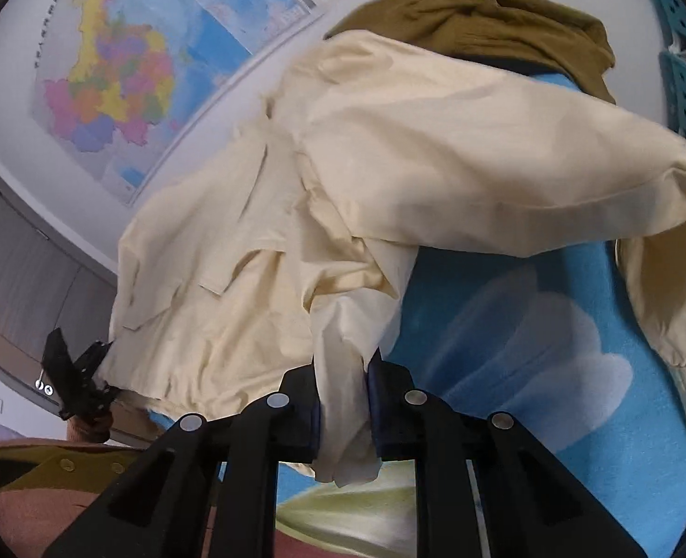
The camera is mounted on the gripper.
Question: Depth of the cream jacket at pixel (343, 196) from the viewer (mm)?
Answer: Somewhere near 143 millimetres.

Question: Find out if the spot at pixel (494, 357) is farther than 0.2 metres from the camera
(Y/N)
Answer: N

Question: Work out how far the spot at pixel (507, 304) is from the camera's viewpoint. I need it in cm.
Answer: The camera is 11.7 centimetres from the spot at pixel (507, 304).

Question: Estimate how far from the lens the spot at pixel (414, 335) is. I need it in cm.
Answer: The camera is 14.1 centimetres from the spot at pixel (414, 335).

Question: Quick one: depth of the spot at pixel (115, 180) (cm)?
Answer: 68.4 centimetres, roughly.

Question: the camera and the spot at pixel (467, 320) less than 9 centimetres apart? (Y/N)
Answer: N

